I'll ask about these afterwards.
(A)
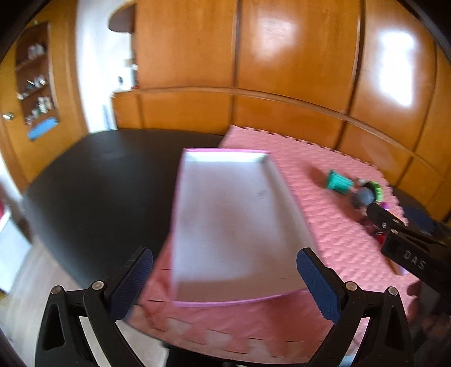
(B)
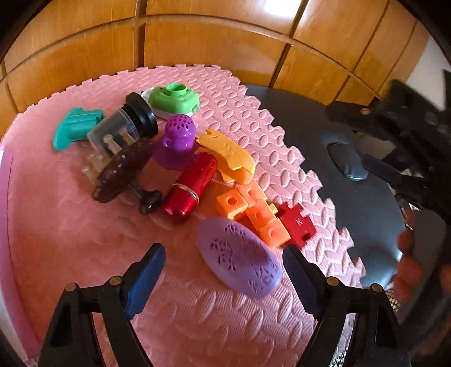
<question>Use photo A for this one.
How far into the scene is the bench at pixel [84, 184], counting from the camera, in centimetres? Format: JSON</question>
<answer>{"result_cm": 36.0}</answer>
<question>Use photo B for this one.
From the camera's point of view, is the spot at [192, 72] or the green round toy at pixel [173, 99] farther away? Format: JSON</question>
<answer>{"result": "spot at [192, 72]"}</answer>
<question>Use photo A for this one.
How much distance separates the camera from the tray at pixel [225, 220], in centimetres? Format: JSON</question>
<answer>{"result_cm": 25.8}</answer>
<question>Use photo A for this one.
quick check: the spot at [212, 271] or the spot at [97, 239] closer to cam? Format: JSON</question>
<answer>{"result": "spot at [212, 271]"}</answer>
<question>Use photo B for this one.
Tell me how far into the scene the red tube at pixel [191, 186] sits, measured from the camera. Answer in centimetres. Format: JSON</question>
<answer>{"result_cm": 13.3}</answer>
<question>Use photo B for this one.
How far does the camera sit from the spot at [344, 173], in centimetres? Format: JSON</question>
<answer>{"result_cm": 29.1}</answer>
